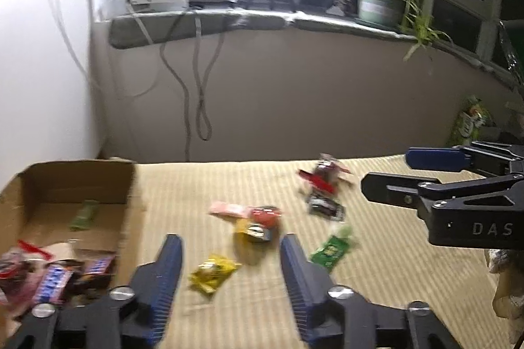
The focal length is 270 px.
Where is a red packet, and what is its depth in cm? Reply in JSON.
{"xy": [10, 268], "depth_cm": 15.4}
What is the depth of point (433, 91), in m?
0.678
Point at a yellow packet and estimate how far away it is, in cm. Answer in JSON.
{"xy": [212, 270], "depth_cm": 24.3}
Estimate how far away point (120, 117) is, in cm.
66.8
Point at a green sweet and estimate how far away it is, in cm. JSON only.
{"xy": [85, 215], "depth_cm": 28.6}
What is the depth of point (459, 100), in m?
0.700
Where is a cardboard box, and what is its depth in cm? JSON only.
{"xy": [13, 196], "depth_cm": 25.3}
